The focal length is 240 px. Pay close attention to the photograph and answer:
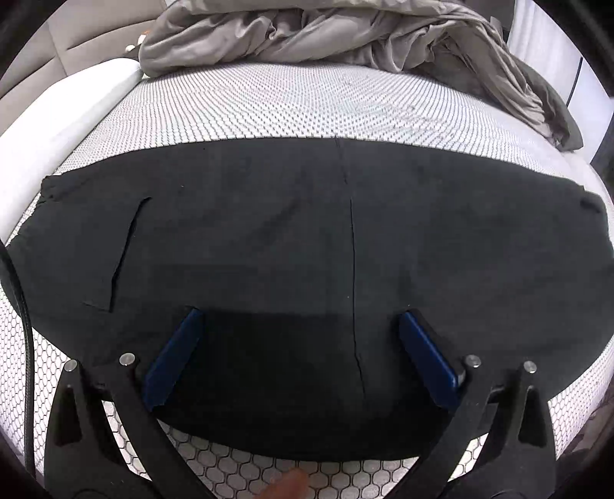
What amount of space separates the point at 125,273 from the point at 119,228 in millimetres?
53

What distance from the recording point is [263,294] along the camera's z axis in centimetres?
15.4

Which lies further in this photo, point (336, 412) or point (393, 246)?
point (393, 246)

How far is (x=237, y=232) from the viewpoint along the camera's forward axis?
0.178m

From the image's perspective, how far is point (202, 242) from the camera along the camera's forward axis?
0.567 feet

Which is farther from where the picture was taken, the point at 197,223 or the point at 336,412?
the point at 197,223

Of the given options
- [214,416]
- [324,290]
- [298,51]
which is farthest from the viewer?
[298,51]

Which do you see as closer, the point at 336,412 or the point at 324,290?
the point at 336,412

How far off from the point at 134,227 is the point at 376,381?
9.09 inches

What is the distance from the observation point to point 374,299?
15.4cm

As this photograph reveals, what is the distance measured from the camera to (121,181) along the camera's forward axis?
21.0 centimetres

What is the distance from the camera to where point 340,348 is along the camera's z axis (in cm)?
13.6

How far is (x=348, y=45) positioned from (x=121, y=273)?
0.539m

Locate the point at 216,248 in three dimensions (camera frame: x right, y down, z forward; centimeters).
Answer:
(-6.4, 0.2, 17.0)

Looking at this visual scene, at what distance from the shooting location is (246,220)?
0.185m

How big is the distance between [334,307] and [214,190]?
0.472ft

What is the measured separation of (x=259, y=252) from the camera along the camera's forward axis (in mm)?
170

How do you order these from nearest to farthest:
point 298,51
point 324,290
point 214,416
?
point 214,416 < point 324,290 < point 298,51

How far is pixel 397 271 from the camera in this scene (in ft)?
0.539

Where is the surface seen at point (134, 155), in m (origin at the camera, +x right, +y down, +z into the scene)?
(-0.217, -0.117, 0.235)

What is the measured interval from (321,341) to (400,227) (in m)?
0.112

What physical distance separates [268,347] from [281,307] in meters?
0.028

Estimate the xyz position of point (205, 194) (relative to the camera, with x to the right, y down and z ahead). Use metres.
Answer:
(-0.087, -0.046, 0.198)
